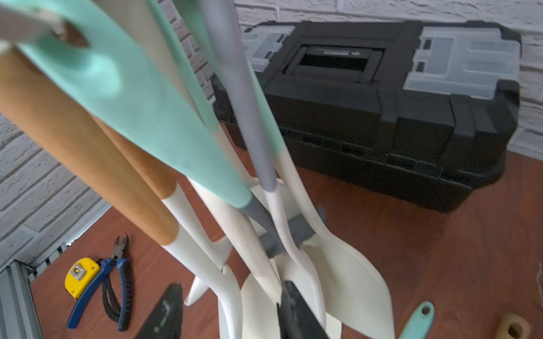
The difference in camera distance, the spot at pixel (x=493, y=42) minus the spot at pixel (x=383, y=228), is -0.078 m.
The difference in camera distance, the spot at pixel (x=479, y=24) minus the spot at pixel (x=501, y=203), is -0.056 m.
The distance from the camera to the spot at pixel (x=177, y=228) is 0.143 m.
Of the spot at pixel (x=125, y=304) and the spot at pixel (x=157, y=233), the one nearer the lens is the spot at pixel (x=157, y=233).
